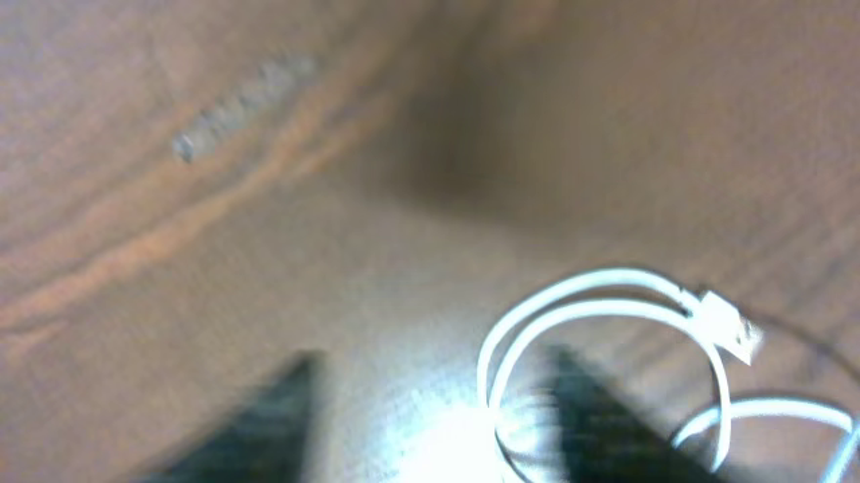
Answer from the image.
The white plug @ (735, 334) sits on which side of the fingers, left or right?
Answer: right
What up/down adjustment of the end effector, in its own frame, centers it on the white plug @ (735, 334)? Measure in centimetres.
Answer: 3.4 centimetres down
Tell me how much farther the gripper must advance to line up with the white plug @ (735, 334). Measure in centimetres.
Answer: roughly 6.8 centimetres
